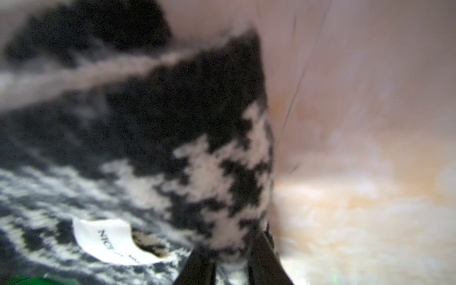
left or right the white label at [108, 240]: left
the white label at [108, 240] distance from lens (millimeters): 87
